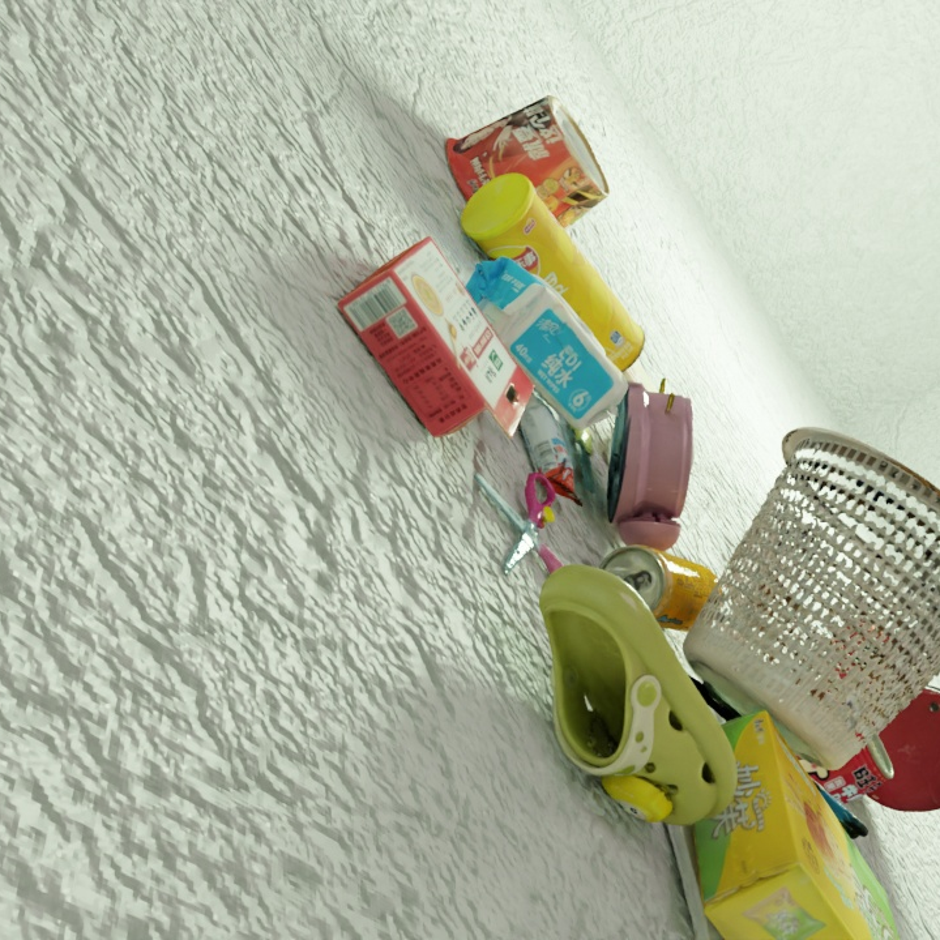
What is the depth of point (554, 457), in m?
0.892
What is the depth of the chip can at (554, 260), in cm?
109.8
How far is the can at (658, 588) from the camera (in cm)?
93.2
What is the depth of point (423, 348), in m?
0.754
